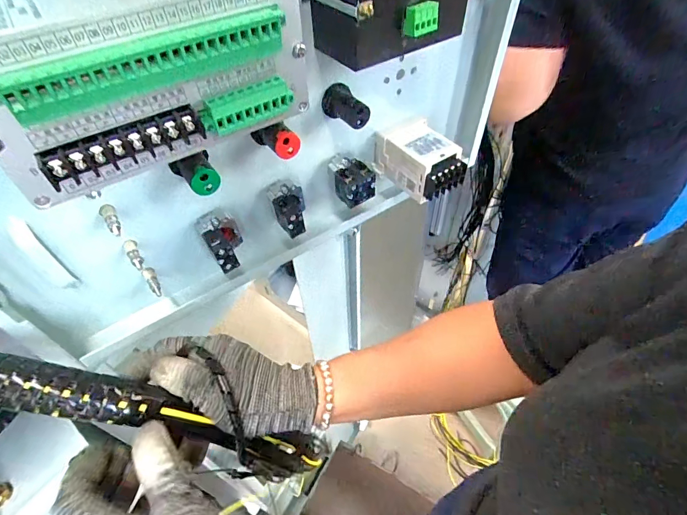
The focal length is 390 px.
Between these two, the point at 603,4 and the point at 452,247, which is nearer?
the point at 603,4

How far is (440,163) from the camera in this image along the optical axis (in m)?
0.356

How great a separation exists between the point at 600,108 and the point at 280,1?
0.782 m

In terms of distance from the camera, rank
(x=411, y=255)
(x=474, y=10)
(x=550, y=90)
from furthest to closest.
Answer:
(x=411, y=255) → (x=550, y=90) → (x=474, y=10)

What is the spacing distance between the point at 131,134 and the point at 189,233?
16.4 centimetres

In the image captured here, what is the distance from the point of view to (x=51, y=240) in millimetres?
265

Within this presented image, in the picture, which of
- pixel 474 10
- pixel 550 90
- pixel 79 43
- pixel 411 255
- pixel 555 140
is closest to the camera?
pixel 79 43

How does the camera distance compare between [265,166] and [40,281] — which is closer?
[40,281]

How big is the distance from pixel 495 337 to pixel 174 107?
27.9 cm

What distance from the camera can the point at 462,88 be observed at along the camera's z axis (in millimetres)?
455

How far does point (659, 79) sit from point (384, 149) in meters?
0.657

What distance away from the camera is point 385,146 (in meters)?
0.385

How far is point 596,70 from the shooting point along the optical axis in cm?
67.4

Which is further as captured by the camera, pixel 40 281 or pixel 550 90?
pixel 550 90

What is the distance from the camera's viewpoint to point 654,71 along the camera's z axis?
2.270ft

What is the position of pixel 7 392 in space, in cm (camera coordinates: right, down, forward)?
(-20.0, 8.1, 23.2)

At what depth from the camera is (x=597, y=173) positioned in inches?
33.82

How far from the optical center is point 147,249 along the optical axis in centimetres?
31.9

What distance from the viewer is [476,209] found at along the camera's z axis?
1.228 m

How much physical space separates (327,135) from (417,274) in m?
1.181

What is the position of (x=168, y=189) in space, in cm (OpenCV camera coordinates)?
(-13.3, -5.1, 29.5)

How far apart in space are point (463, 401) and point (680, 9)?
0.705 m

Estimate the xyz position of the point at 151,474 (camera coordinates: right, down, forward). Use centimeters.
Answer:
(-11.2, 12.7, 22.7)
